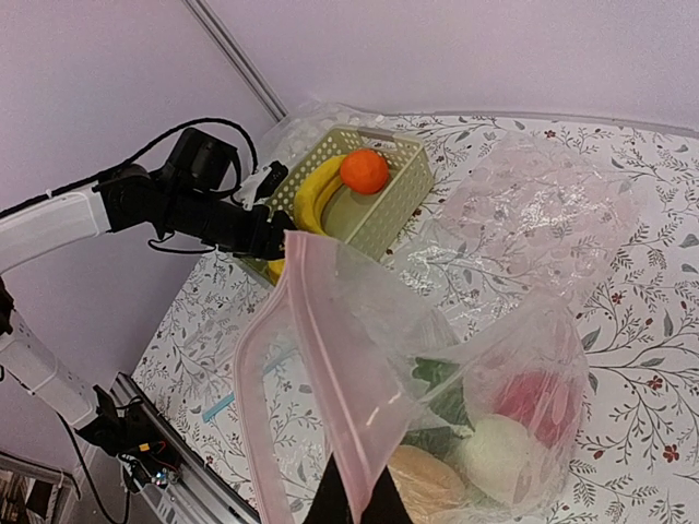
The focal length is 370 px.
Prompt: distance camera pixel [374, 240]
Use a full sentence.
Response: The range from the camera to pixel [374, 240] is 503 millimeters.

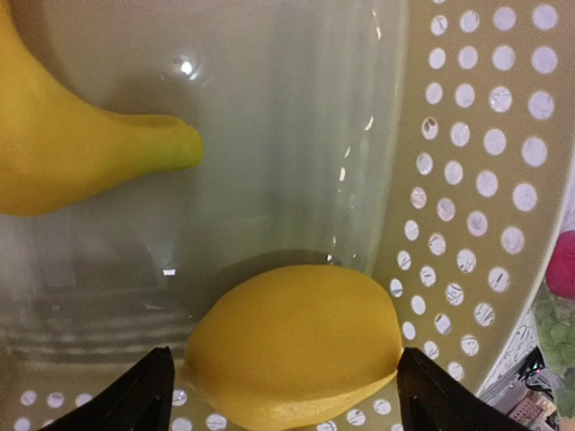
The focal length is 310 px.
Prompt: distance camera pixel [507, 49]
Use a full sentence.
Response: The range from the camera to pixel [507, 49] is 75 millimeters.

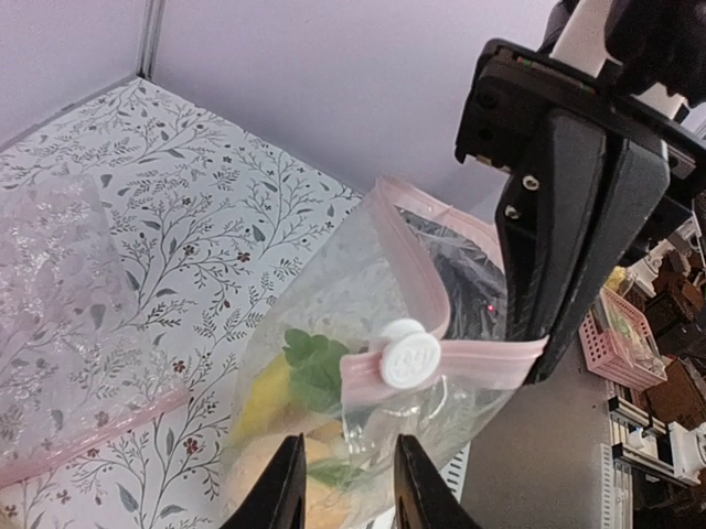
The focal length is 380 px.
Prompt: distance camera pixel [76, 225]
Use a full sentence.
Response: The range from the camera to pixel [76, 225] is 409 millimeters.

